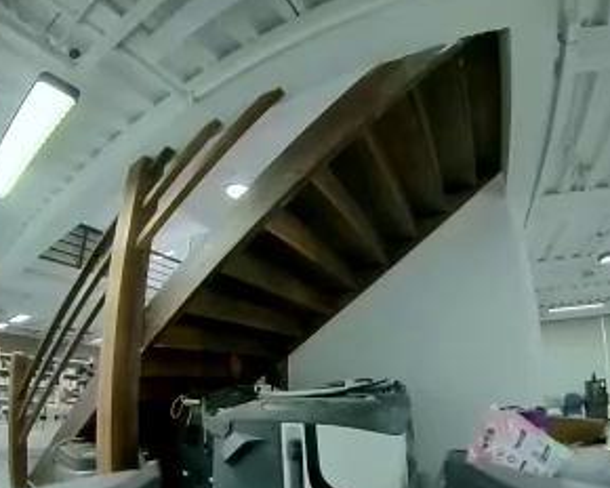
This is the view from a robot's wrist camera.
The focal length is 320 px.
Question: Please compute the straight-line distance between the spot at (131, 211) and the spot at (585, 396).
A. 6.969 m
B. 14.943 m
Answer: A

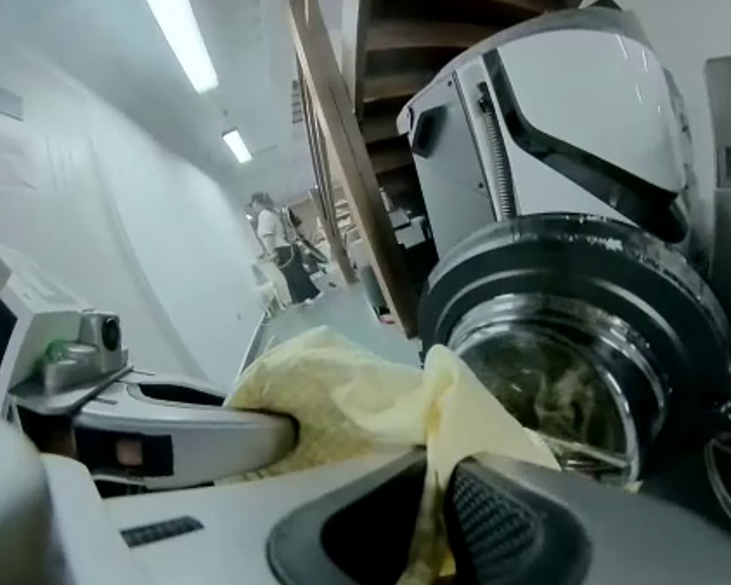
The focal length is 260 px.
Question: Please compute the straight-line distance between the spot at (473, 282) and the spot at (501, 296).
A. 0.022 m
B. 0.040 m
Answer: B

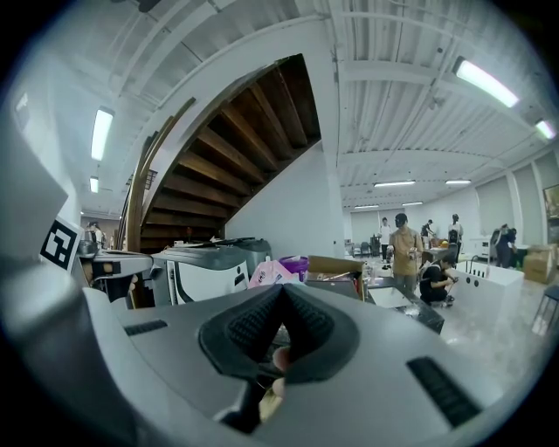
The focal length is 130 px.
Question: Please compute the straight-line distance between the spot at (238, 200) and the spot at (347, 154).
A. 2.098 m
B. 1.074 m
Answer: A

